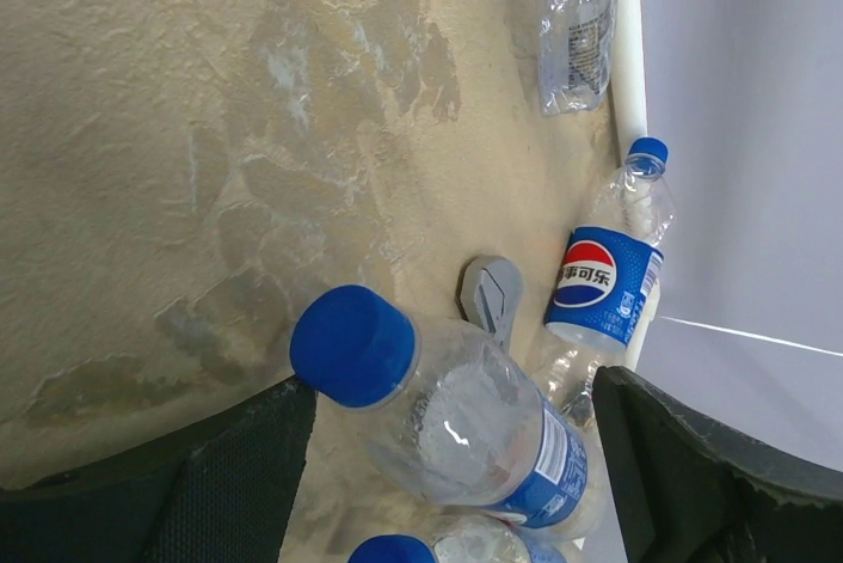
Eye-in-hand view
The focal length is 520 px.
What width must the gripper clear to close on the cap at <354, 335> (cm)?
3.1 cm
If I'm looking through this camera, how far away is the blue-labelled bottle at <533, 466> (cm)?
19.6 cm
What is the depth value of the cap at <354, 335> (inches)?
5.0 in
